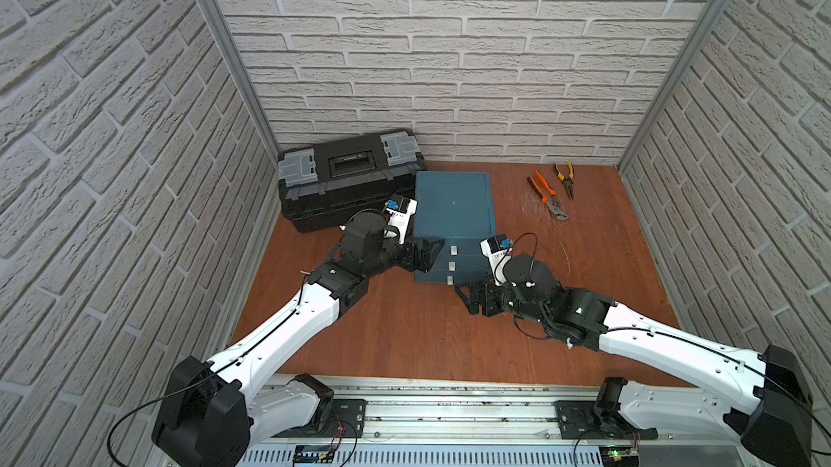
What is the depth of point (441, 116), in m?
1.124
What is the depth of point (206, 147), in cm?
86.5
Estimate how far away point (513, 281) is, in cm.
56.5
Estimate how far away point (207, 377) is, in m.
0.427
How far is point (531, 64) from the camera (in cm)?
99.0
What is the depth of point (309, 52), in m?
0.964
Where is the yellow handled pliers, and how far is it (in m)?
(567, 180), 1.186 m
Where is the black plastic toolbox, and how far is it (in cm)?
(329, 186), 94.2 cm
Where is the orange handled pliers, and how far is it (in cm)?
(549, 196), 114.9 cm
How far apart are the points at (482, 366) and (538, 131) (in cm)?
73.0
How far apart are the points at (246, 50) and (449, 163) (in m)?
0.690
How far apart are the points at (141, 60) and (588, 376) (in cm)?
112.3
